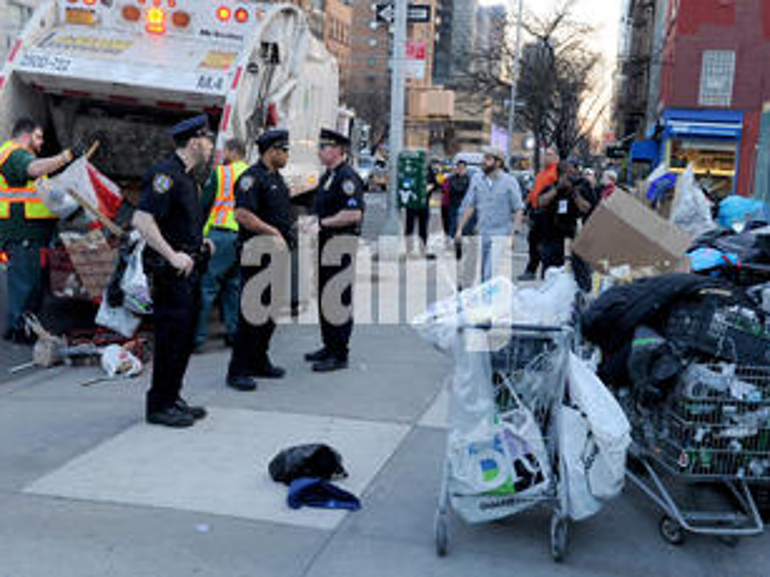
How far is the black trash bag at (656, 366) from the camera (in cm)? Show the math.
Endpoints: (651, 329), (651, 405)
Physical size ≈ 36.7 cm
Size in pixels = 405 − 329 = 76 px
Focal length ≈ 920 px
Depth = focal length × physical size / size in pixels = 920 × 36.7 / 76 = 444.3 cm
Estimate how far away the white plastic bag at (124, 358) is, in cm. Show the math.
Endpoints: (99, 362), (142, 362)
Physical size ≈ 34.4 cm
Size in pixels = 142 − 99 = 43 px
Depth = focal length × physical size / size in pixels = 920 × 34.4 / 43 = 736.0 cm
